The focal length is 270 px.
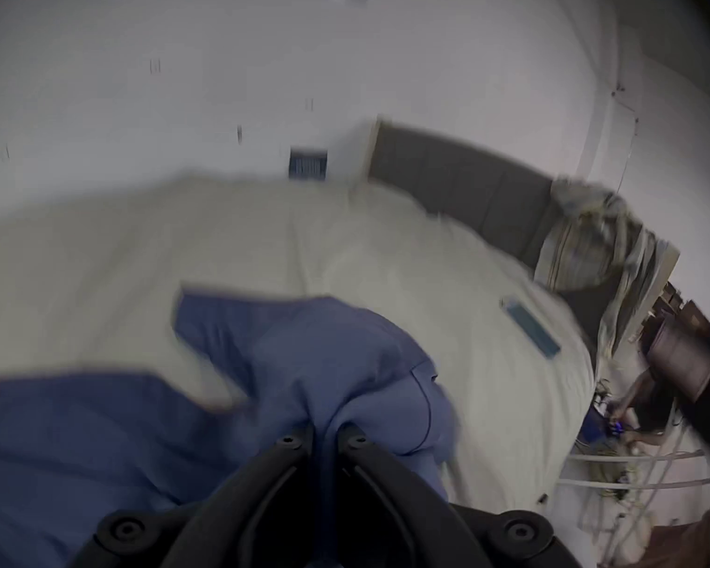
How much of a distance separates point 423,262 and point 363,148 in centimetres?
91.7

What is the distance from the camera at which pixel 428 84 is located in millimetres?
1103

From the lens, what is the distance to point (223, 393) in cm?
19.9

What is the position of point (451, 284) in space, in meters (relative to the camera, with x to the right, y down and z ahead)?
(0.171, -0.001, 0.453)

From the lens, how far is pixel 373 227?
0.554 metres

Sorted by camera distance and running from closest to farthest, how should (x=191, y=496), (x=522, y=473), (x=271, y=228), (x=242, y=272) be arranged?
(x=191, y=496), (x=522, y=473), (x=242, y=272), (x=271, y=228)

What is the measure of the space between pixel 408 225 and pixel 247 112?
2.481ft

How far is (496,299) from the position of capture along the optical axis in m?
0.460

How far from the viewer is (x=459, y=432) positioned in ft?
0.752

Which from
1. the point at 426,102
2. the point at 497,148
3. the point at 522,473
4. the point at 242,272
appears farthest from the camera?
the point at 497,148

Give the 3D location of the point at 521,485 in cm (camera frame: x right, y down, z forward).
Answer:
(18.7, 20.4, 19.2)

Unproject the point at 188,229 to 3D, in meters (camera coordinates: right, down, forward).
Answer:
(-0.285, -0.102, 0.395)

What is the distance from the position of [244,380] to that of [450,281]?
0.381 metres

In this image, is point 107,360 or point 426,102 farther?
point 426,102

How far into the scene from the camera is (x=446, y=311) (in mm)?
387

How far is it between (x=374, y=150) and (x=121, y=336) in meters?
1.187

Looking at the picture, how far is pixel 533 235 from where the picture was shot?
60.7 cm

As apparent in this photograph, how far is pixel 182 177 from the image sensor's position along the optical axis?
61.9 centimetres

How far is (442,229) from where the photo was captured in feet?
2.169

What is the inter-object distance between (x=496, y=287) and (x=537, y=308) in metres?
0.115

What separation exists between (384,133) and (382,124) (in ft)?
0.165

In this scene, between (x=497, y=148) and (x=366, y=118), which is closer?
(x=366, y=118)
